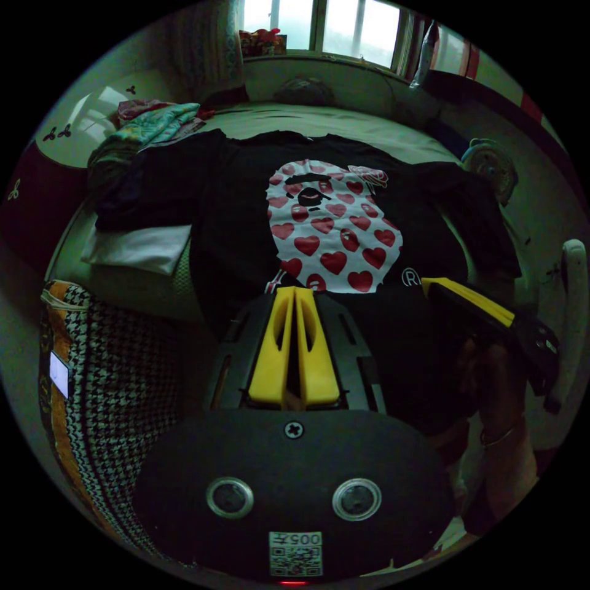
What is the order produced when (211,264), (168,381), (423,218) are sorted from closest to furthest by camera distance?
(211,264), (423,218), (168,381)

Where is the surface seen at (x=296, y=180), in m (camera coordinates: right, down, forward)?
(-0.003, -0.234, 0.292)

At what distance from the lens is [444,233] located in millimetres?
269

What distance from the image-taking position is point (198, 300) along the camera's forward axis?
233mm

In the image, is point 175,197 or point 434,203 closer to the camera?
point 175,197

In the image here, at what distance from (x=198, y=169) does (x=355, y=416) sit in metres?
0.417

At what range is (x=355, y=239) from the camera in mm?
250

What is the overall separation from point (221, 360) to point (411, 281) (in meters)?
0.272

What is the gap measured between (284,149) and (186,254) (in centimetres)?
35.0

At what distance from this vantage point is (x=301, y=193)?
0.282m

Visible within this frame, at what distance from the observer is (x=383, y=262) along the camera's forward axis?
0.241 meters

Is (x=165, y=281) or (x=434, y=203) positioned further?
(x=434, y=203)

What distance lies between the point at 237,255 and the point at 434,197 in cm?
46.3

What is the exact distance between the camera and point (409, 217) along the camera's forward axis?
10.84 inches

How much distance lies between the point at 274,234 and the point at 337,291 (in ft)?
0.416

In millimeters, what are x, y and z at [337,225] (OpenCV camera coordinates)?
(63, -120, 258)

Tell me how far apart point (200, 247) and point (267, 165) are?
23.7cm

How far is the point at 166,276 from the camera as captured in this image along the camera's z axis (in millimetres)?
226

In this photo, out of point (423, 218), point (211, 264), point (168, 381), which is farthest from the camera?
point (168, 381)

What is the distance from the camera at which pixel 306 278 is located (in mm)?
233

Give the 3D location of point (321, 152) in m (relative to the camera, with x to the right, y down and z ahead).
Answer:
(0.060, -0.369, 0.337)

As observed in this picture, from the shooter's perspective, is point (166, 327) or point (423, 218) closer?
point (423, 218)

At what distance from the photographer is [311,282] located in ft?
0.762
